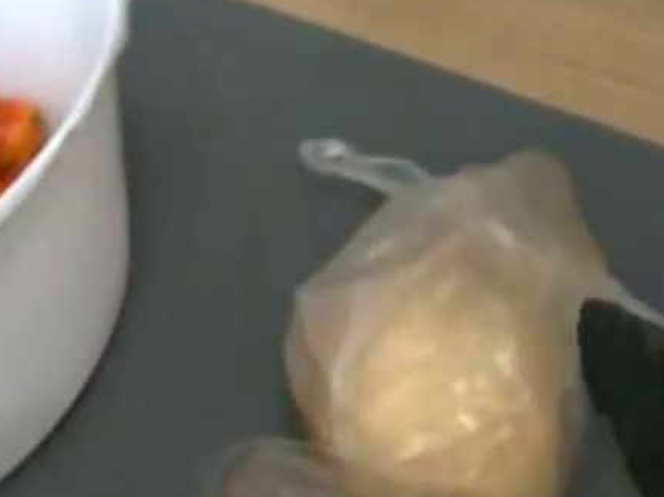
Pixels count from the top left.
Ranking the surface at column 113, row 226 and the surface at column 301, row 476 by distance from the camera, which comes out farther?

The surface at column 113, row 226

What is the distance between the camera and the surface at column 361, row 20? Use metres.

Approx. 0.432 m

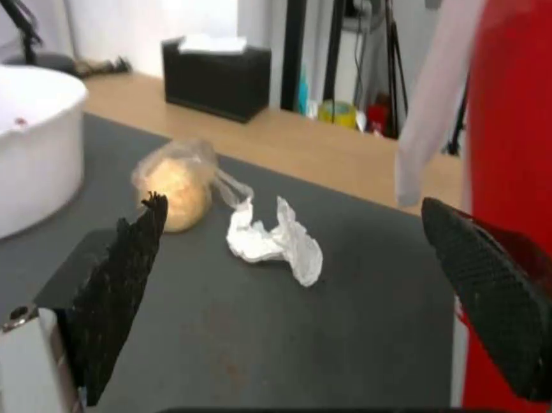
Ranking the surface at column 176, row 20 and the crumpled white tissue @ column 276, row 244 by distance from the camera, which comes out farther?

The surface at column 176, row 20

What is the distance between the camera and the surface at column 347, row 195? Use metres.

Approx. 0.469 m

